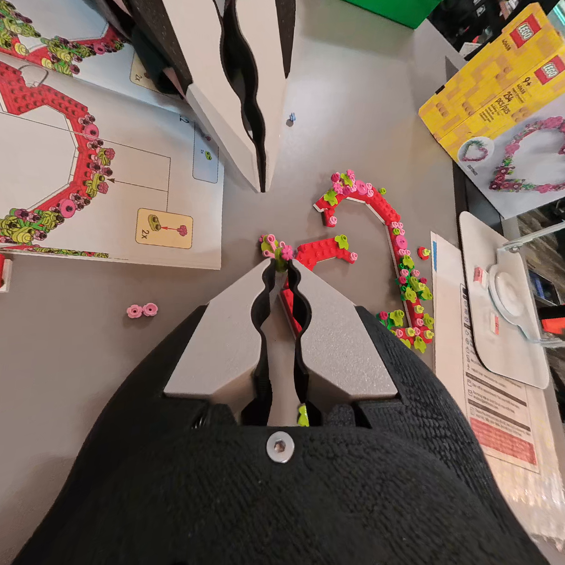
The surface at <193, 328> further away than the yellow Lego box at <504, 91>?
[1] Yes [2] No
2
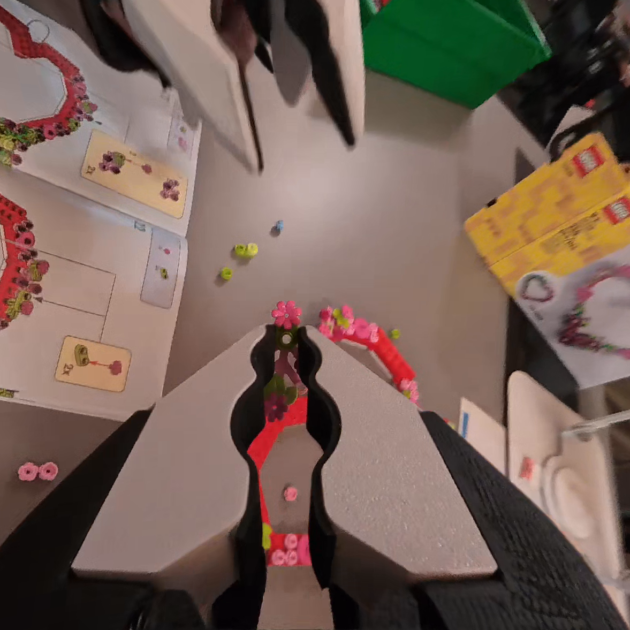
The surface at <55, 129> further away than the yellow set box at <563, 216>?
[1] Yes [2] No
2
